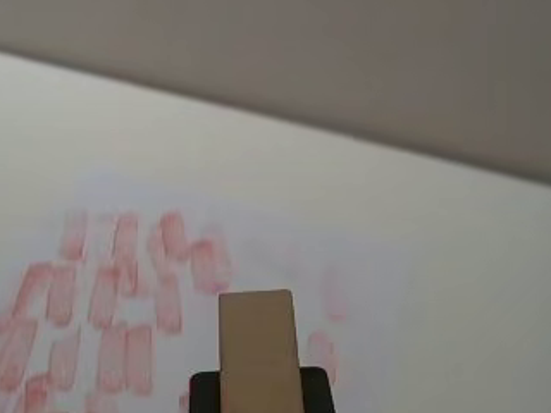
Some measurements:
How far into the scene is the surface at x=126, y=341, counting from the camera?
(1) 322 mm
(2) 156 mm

1

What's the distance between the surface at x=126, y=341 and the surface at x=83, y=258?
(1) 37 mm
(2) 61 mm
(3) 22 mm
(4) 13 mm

2

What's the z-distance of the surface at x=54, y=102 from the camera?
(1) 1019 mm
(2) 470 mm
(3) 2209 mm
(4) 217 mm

2

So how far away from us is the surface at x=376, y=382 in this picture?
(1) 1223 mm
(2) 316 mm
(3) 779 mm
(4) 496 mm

2

